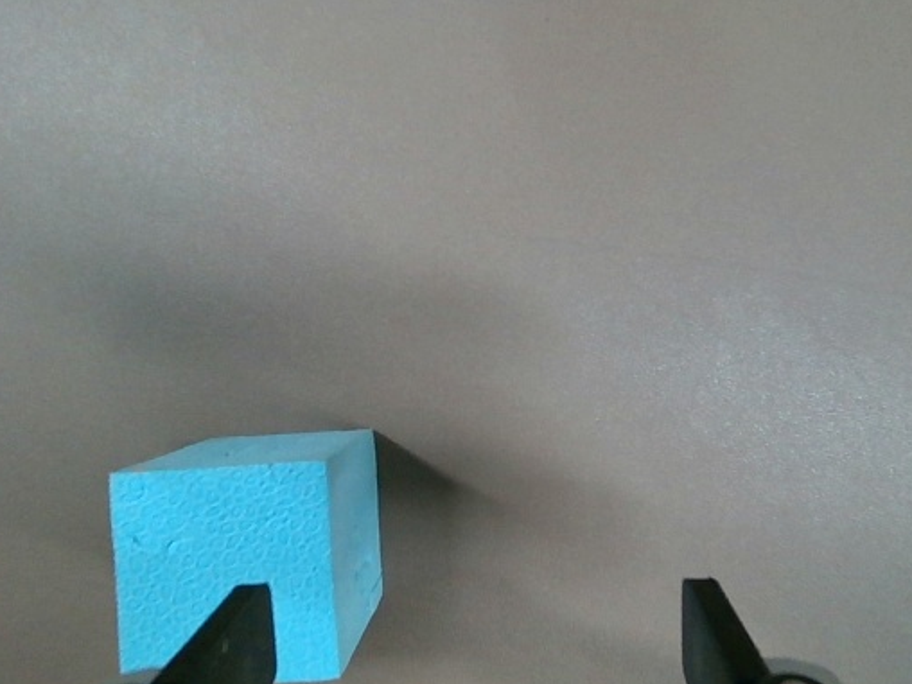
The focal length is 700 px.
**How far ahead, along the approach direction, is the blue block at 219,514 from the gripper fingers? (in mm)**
22

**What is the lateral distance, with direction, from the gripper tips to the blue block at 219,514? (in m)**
0.070 left

